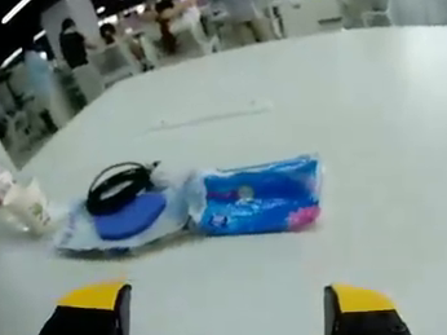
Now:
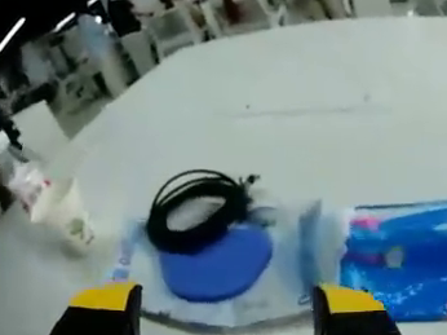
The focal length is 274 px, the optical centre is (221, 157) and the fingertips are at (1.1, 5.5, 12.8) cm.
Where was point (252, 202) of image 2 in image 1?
[155, 179]
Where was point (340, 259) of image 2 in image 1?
[205, 199]
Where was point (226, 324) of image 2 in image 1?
[131, 245]
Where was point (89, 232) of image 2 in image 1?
[46, 215]
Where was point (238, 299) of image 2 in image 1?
[142, 233]
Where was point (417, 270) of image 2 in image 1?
[264, 200]
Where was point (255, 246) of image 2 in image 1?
[154, 202]
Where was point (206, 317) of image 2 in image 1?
[119, 245]
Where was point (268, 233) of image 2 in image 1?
[163, 194]
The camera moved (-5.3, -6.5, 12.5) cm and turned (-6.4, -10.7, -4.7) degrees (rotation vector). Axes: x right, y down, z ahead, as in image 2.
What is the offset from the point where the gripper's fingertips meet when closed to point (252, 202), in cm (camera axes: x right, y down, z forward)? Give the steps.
In image 1: (155, 179)
Lens distortion: small
With the camera's turn undone = (155, 179) rotated by (6.4, 10.7, 4.7) degrees = (207, 145)
Disparity in y = 145 - 202 = -57 px
Pixels from centre = 145 - 157 = -12 px
Depth = (focal length * move down - pixels from centre * move ahead) / disparity = (274 * (-6.5) - (-12) * 12.5) / (-57) = (-1781 - (-150)) / (-57) = -1631 / (-57) = 28.6 cm
Right of the camera = (x - centre x) * depth / focal length = (252 - 221) * 28.6 / 274 = 3.2 cm
Down from the camera = (y - centre y) * depth / focal length = (202 - 157) * 28.6 / 274 = 4.7 cm
From the fingertips = (right, down, depth) - fingertips = (3.2, 4.7, 28.6) - (1.1, 5.5, 12.8) = (2.1, -0.8, 15.8) cm
If I closed now, would that point be between the fingertips? no
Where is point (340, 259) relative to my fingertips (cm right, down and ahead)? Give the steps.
In image 1: (205, 199)
Lens distortion: too large to triangulate
Depth by eye ≈ 17.8 cm
Right of the camera ≈ 8.7 cm
Down from the camera ≈ 7.5 cm
From the fingertips = (right, down, depth) - fingertips = (8.7, 7.5, 17.8) - (1.1, 5.5, 12.8) = (7.6, 2.0, 5.0) cm
If I closed now, would that point be between the fingertips? no
